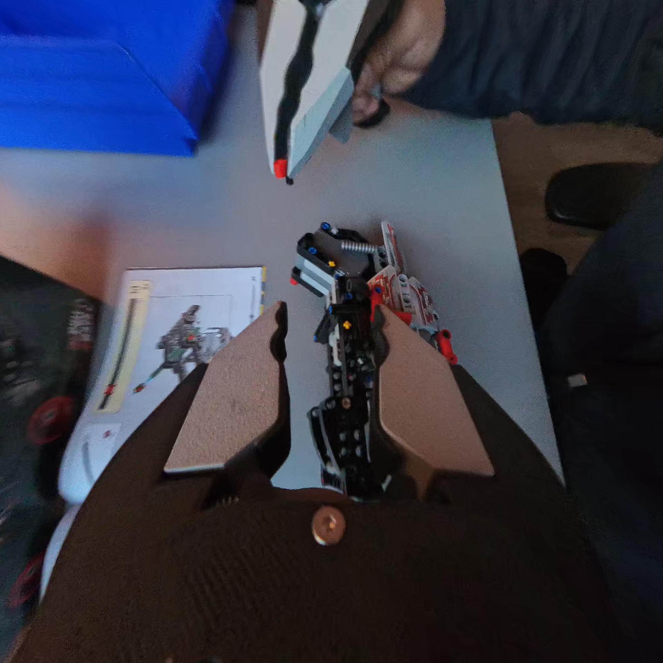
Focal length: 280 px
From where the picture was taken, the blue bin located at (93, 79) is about 21.4 centimeters away.
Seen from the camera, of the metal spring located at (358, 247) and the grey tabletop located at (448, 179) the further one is the grey tabletop.
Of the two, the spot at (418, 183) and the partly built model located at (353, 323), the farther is the spot at (418, 183).
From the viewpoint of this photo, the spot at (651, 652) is 20.0 centimeters away.
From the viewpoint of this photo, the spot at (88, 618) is 4.0 centimeters away.
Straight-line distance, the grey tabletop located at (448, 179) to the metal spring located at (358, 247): 15.1 centimeters.
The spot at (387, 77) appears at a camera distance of 22.2 centimeters.
